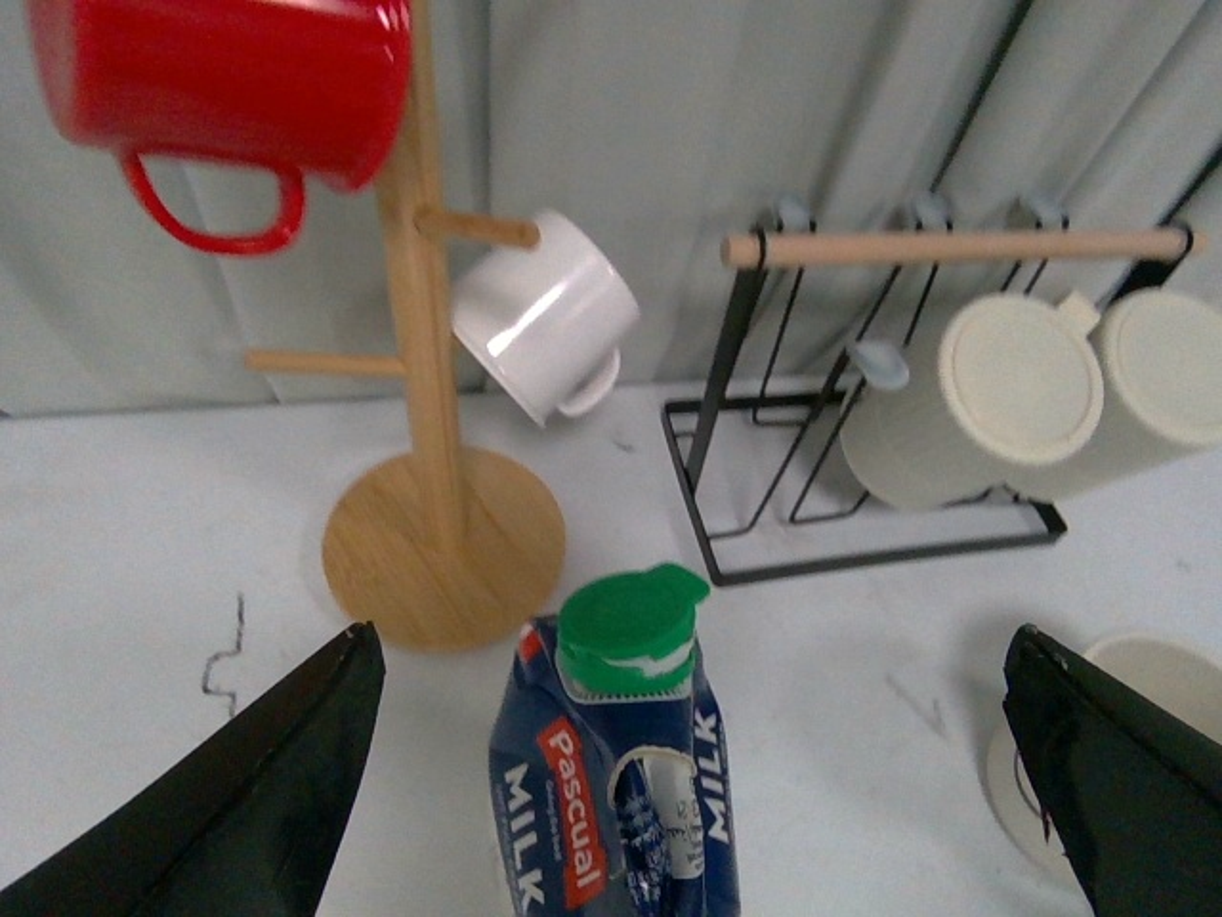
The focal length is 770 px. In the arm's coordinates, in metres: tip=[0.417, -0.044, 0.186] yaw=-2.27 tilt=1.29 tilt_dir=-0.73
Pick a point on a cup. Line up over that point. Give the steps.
Cup: pixel (291, 90)
Where the gripper would land: (615, 811)
Gap right in the image ≈ -0.088 m
Gap up in the image ≈ 0.133 m
Image right, in the arm's axes = (cos(yaw), sin(yaw)) = (cos(-2.27), sin(-2.27)) = (-0.644, -0.765)
Image up, in the arm's axes = (-sin(yaw), cos(yaw)) = (0.765, -0.644)
Move = gap right · image right + gap up · image up = -0.088 · (-0.644, -0.765) + 0.133 · (0.765, -0.644) = (0.158, -0.018) m
Goal = tip + move = (0.417, -0.044) + (0.158, -0.018) = (0.575, -0.062) m
Length of the move = √(0.158² + (-0.018)²) = 0.159 m
Lined up already (within 0.02 m)? 0.159 ≥ 0.02, so no
